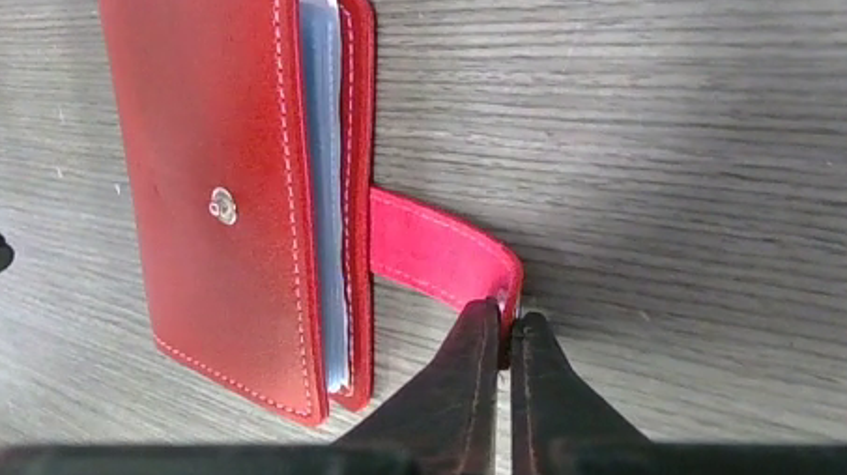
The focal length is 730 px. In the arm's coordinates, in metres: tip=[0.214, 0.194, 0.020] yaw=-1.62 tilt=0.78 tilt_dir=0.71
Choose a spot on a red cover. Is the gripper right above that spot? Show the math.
Red cover: pixel (202, 38)
Where the gripper would land: (521, 312)
Offset right in the picture ≈ -0.065 m
Offset up in the picture ≈ 0.054 m
Picture right, in the arm's axes = (cos(yaw), sin(yaw)) = (cos(-1.62), sin(-1.62)) = (-0.049, -0.999)
Picture up, in the arm's axes = (-sin(yaw), cos(yaw)) = (0.999, -0.049)
Move = offset right * picture right + offset up * picture up = -0.065 * (-0.049, -0.999) + 0.054 * (0.999, -0.049) = (0.057, 0.062) m
Target = tip + move = (0.214, 0.194) + (0.057, 0.062) = (0.271, 0.256) m
Distance to move = sqrt(0.057^2 + 0.062^2) = 0.084 m
Lined up (within 0.02 m)? 0.084 >= 0.02, so no
